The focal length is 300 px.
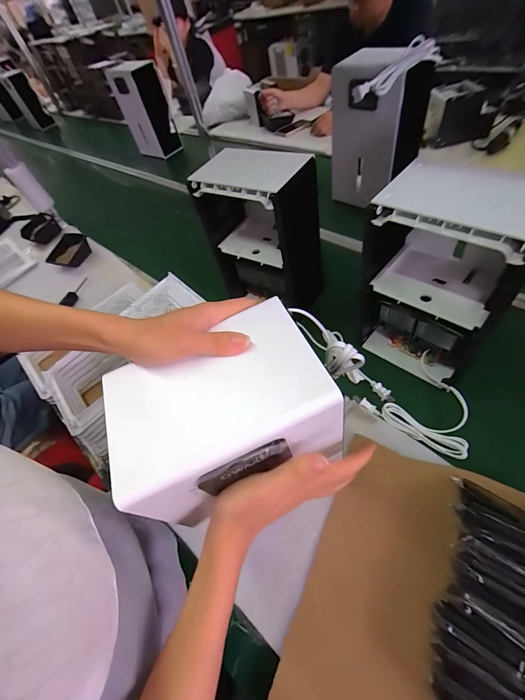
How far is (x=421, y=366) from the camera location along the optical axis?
24.65 inches

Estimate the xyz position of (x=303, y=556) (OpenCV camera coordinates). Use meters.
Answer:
(0.063, 0.318, 0.467)

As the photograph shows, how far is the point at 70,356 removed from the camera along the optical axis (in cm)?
66.9

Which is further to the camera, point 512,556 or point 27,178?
point 27,178

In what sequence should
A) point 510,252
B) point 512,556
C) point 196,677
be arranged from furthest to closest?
point 512,556 → point 510,252 → point 196,677

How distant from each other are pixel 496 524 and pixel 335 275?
0.591 metres

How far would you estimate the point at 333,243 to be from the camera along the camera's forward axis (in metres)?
0.890

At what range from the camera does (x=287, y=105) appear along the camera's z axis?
1503 mm

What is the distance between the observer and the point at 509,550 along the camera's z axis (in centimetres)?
38.2

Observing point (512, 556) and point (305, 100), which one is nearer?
point (512, 556)

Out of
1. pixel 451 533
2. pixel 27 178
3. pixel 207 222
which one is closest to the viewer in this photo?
pixel 451 533

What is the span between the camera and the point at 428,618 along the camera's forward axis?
1.301 ft

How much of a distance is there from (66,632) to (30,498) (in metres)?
0.087

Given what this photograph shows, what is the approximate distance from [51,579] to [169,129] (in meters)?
1.948

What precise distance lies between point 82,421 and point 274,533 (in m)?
0.394

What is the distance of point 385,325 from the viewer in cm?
63.6

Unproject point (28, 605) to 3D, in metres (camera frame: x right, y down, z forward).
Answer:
(-0.125, 0.137, 0.162)

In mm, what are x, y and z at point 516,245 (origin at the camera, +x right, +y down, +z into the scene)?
(286, -117, 341)

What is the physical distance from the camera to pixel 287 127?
142.0cm

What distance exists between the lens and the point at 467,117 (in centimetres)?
102.2

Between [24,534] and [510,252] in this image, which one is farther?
[510,252]

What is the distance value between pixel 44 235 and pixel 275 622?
153.5 centimetres

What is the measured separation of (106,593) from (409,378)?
0.614 meters
